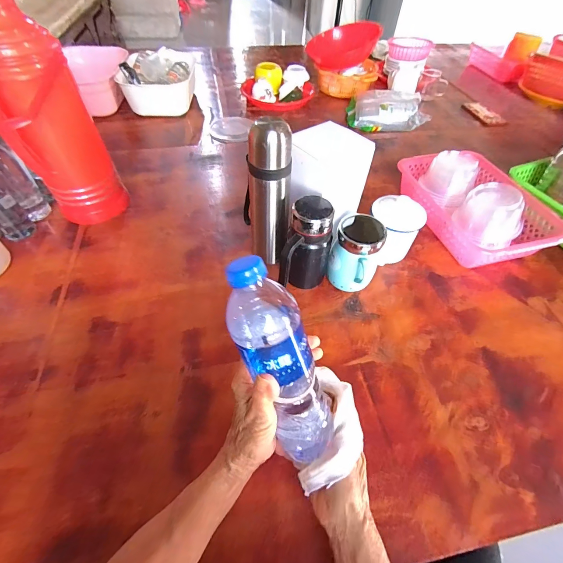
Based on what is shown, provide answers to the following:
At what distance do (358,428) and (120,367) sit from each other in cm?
35.1

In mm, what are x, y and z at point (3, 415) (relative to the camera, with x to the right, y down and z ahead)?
(-373, 179, 411)

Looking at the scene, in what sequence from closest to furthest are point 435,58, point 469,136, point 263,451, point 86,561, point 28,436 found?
point 263,451 < point 86,561 < point 28,436 < point 469,136 < point 435,58

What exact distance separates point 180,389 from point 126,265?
278 millimetres

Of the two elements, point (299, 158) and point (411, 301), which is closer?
point (299, 158)

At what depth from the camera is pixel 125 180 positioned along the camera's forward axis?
2.380ft

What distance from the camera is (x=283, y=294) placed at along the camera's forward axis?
0.864ft

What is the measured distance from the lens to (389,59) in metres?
1.206

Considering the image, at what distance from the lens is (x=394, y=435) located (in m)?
0.411

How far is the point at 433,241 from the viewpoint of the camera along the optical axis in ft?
2.084

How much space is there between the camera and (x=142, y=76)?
3.131 feet

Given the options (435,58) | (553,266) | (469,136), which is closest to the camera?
(553,266)

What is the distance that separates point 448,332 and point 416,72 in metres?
0.968

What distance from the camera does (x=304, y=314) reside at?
51.7 centimetres

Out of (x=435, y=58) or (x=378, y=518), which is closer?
(x=378, y=518)

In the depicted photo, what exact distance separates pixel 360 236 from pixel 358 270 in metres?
0.115

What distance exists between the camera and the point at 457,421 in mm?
422

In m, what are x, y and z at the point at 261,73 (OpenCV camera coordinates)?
(-0.068, -0.712, 1.049)

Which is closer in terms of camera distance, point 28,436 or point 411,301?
point 28,436

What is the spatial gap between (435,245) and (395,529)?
489 millimetres

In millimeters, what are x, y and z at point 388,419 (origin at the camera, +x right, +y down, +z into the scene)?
(149, 191, 424)

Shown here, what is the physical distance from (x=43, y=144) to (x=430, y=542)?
0.781 m

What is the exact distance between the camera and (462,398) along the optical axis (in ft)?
1.449
